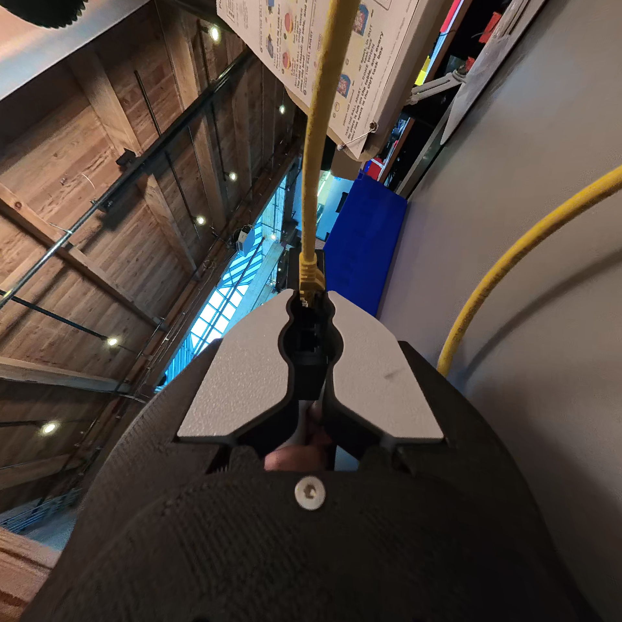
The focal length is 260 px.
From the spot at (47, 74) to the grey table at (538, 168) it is 348.8 centimeters.
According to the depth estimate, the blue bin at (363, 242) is 39.5 centimeters from the camera.
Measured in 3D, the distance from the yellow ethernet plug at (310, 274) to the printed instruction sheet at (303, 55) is 44.7 centimeters.
